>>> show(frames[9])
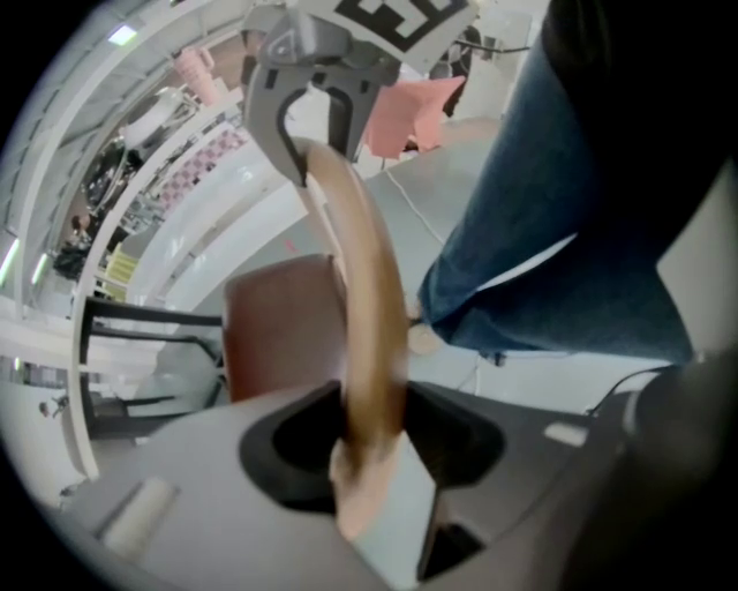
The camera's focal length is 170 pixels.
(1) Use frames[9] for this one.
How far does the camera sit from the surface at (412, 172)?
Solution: Approximately 103.0cm
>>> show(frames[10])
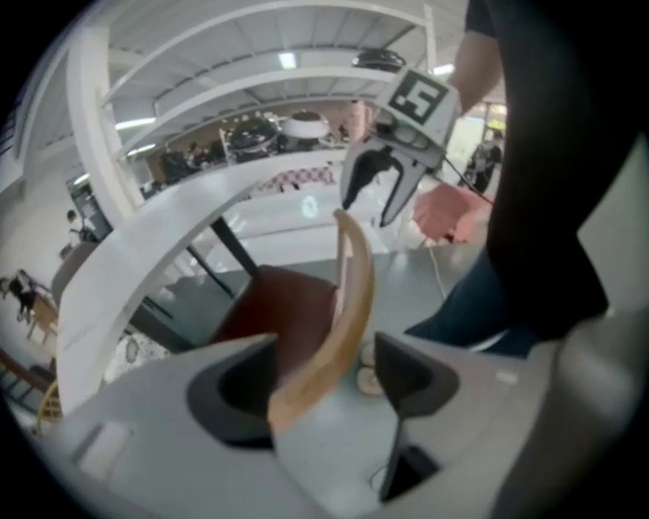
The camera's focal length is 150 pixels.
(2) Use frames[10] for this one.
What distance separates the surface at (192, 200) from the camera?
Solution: Approximately 29.3cm
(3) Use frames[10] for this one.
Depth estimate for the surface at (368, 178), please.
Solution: Approximately 23.0cm
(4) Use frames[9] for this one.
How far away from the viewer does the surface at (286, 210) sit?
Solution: Approximately 127.7cm
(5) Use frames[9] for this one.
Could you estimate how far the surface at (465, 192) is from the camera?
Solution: Approximately 97.8cm
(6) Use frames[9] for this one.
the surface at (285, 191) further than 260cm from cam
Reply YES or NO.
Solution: NO
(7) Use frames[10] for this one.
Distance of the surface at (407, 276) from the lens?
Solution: Approximately 105.8cm
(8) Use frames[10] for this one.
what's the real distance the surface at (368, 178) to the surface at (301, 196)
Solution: Approximately 121.0cm
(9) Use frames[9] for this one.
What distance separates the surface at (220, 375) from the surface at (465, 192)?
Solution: Approximately 188.3cm
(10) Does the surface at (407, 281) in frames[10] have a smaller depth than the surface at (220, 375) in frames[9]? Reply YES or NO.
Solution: NO
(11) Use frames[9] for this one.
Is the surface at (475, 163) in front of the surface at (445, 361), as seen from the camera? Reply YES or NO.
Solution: NO
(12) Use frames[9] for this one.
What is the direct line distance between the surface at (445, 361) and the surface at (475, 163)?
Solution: Approximately 147.4cm
